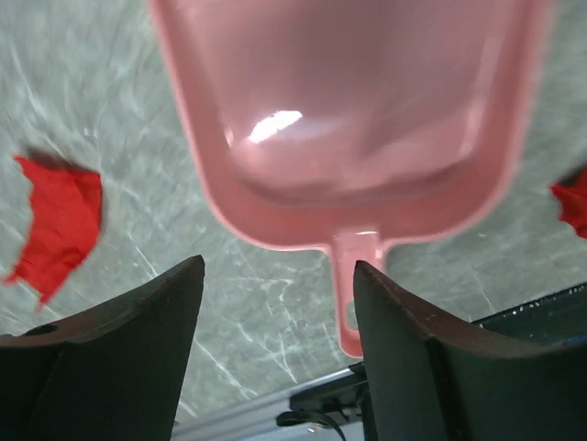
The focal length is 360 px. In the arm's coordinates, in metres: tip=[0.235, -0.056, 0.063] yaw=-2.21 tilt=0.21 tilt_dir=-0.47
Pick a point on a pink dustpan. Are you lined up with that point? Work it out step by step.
Pink dustpan: at (355, 128)
Where the gripper would land: (286, 187)
Offset right in the image: about 0.034 m
Offset up in the image: about 0.035 m
Image right, in the arm's axes = (cos(yaw), sin(yaw)) = (cos(-2.21), sin(-2.21)) = (-0.597, -0.803)
Image up, in the arm's axes = (-sin(yaw), cos(yaw)) = (0.803, -0.597)
Move = offset right * image right + offset up * image up = 0.034 * (-0.597, -0.803) + 0.035 * (0.803, -0.597) = (0.008, -0.048) m
Target = tip + move = (0.235, -0.056) + (0.008, -0.048) = (0.243, -0.104) m
Distance to move = sqrt(0.008^2 + (-0.048)^2) = 0.049 m
Lined up (within 0.02 m)? 0.049 >= 0.02, so no
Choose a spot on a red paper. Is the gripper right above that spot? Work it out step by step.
Red paper: at (66, 195)
Where the gripper would land: (286, 187)
Offset right in the image: about -0.121 m
Offset up in the image: about -0.004 m
Image right, in the arm's axes = (cos(yaw), sin(yaw)) = (cos(-2.21), sin(-2.21)) = (-0.597, -0.803)
Image up, in the arm's axes = (-sin(yaw), cos(yaw)) = (0.803, -0.597)
Move = offset right * image right + offset up * image up = -0.121 * (-0.597, -0.803) + (-0.004) * (0.803, -0.597) = (0.069, 0.100) m
Target = tip + move = (0.235, -0.056) + (0.069, 0.100) = (0.304, 0.044) m
Distance to move = sqrt(0.069^2 + 0.100^2) = 0.121 m
Lined up (within 0.02 m)? 0.121 >= 0.02, so no
